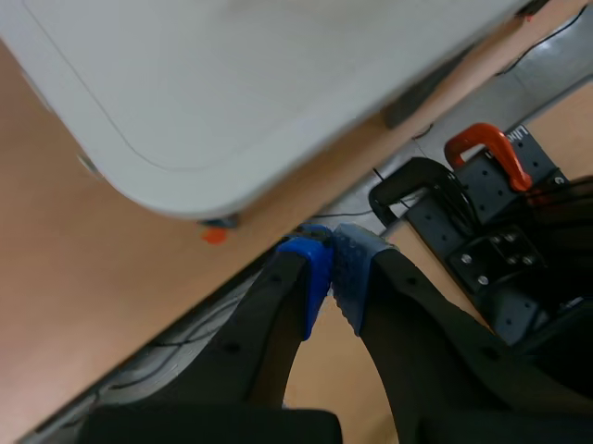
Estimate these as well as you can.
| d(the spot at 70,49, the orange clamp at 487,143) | 42.2 cm |
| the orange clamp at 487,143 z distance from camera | 43.3 cm |
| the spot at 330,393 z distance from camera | 39.9 cm |
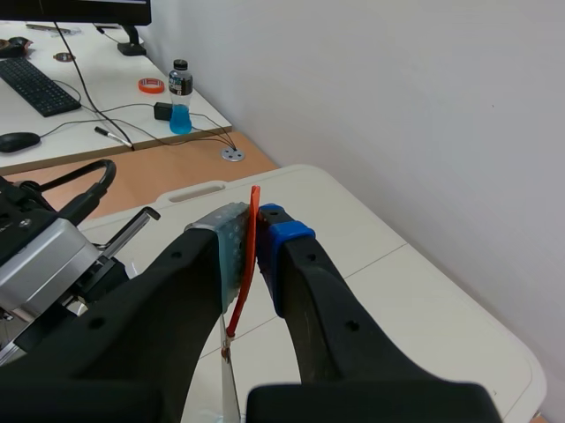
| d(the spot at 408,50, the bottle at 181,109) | 70.0 cm |
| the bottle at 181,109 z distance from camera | 106.6 cm |
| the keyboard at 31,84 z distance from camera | 110.3 cm |
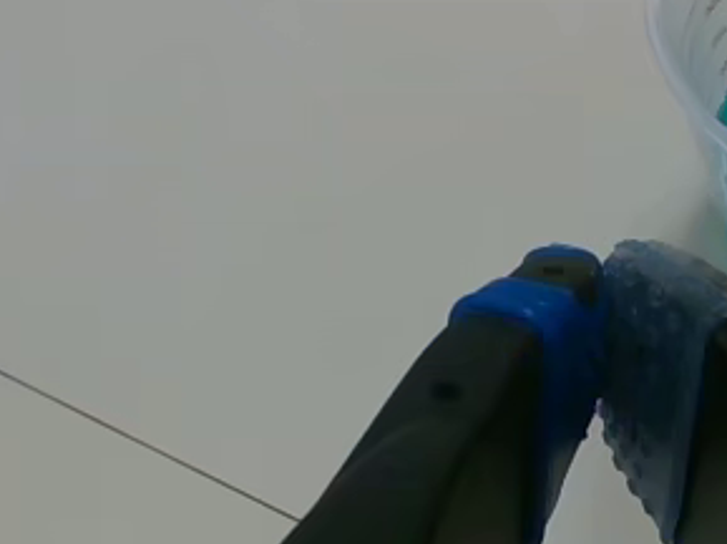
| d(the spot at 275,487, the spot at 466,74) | 13.7 cm |
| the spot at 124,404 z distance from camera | 30.1 cm |
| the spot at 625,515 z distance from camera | 23.5 cm |
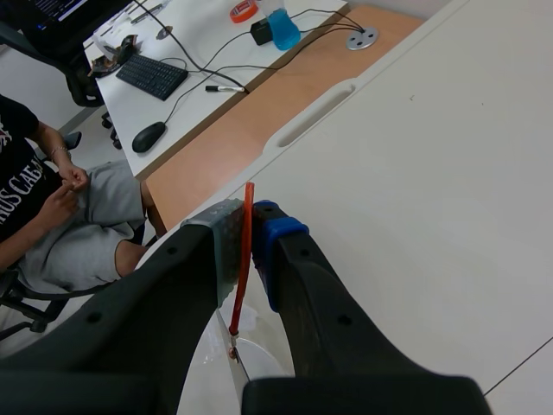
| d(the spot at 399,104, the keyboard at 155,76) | 93.1 cm |
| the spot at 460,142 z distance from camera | 27.6 cm |
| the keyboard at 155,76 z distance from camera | 104.2 cm |
